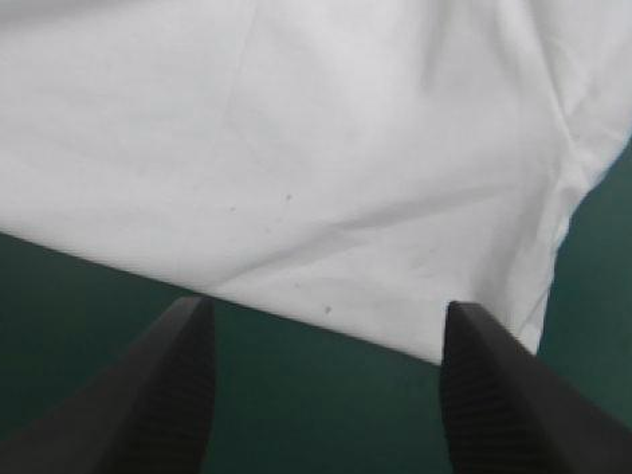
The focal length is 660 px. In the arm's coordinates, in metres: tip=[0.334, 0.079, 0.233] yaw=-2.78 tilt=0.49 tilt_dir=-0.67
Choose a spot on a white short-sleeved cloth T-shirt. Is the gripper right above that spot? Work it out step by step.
White short-sleeved cloth T-shirt: pixel (332, 104)
Spot straight below the gripper: (419, 274)
Gap right in the picture ≈ -0.038 m
Gap up in the picture ≈ 0.070 m
Picture right, in the arm's axes = (cos(yaw), sin(yaw)) = (cos(-2.78), sin(-2.78)) = (-0.935, -0.354)
Picture up, in the arm's axes = (-sin(yaw), cos(yaw)) = (0.354, -0.935)
Move = gap right * picture right + gap up * picture up = -0.038 * (-0.935, -0.354) + 0.070 * (0.354, -0.935) = (0.060, -0.052) m
Target = tip + move = (0.334, 0.079) + (0.060, -0.052) = (0.394, 0.027) m
Length of the move = sqrt(0.060^2 + (-0.052)^2) = 0.079 m
Lined up (within 0.02 m)? 0.079 >= 0.02, so no
